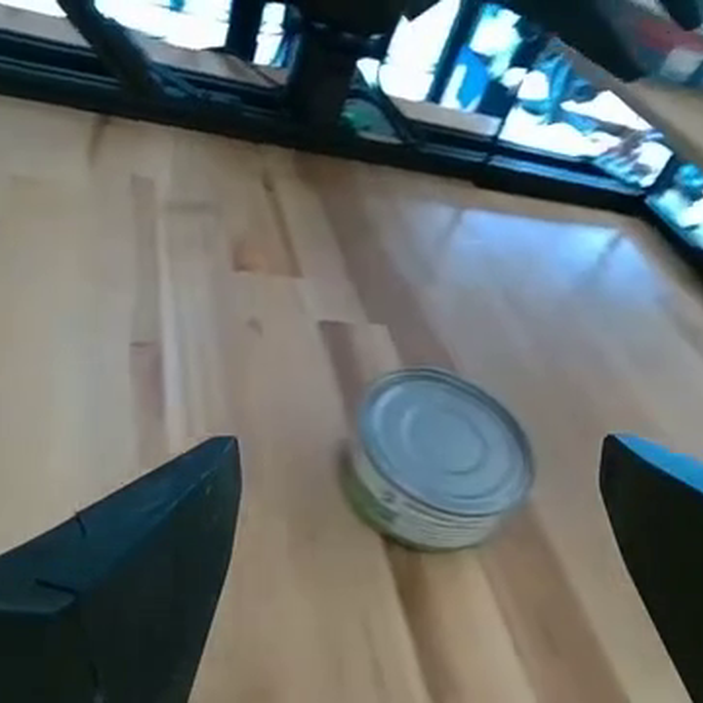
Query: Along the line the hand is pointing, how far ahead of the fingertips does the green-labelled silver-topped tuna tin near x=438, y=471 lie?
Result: 140 millimetres along the approach axis.
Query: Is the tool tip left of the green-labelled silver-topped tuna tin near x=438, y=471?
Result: Yes
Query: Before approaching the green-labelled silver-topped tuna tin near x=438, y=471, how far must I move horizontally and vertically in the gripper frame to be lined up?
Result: Shift 18 millimetres right and 87 millimetres down.
